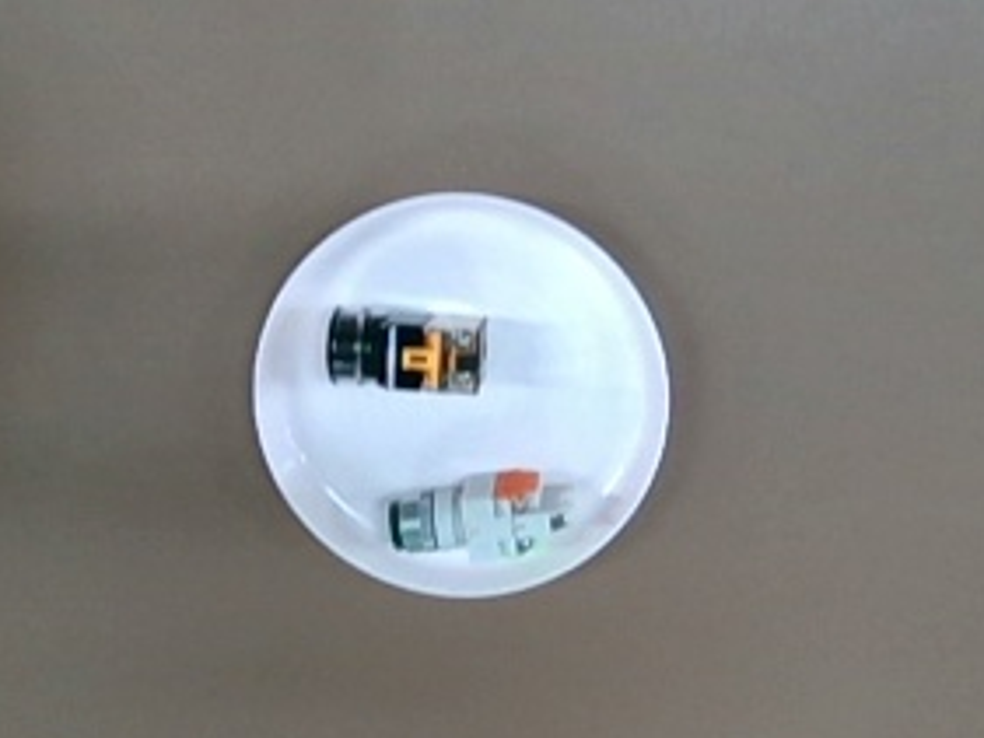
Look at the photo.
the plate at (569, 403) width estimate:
18.3 cm
